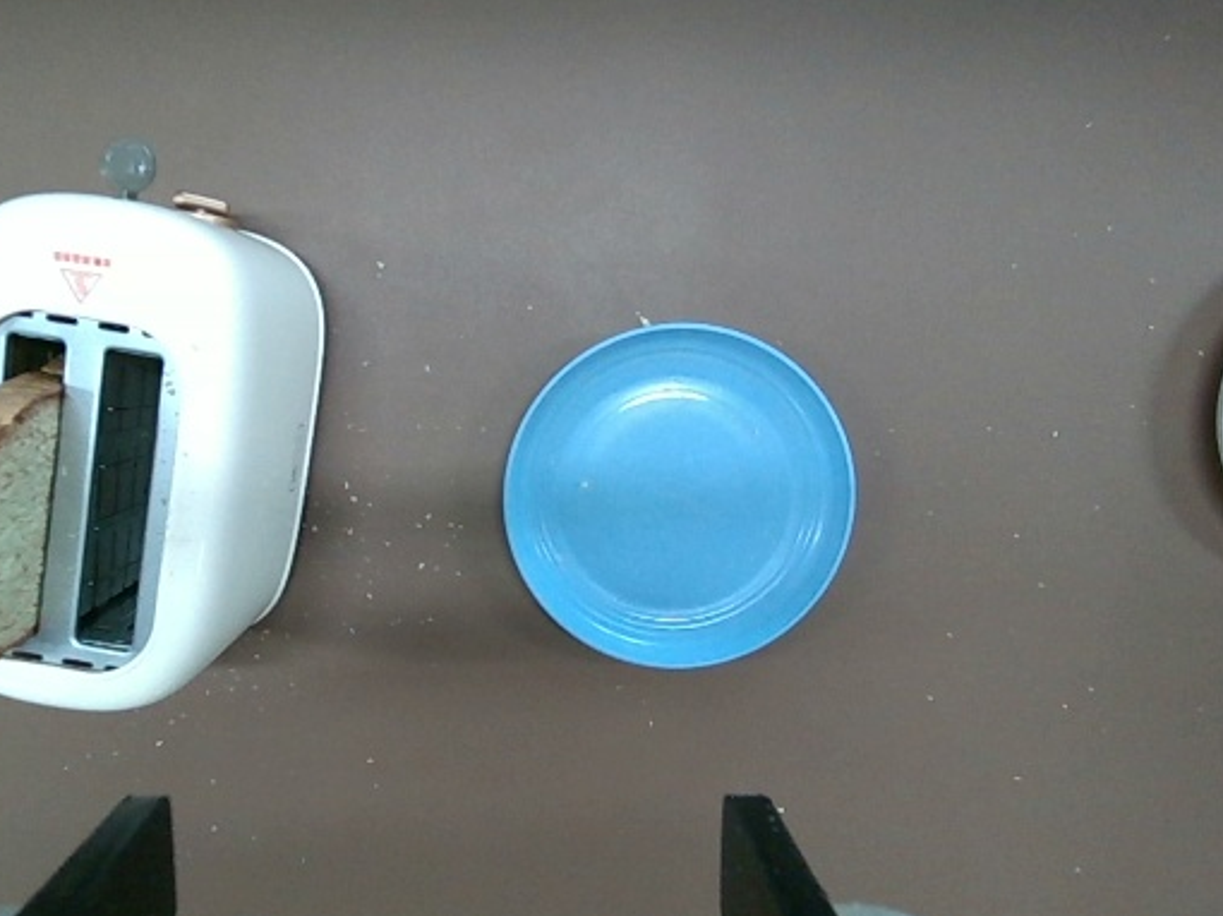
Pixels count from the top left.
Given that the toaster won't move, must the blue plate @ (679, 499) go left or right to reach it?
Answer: left
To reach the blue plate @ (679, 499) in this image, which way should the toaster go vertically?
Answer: down
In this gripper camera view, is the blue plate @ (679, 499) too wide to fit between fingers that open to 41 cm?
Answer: no
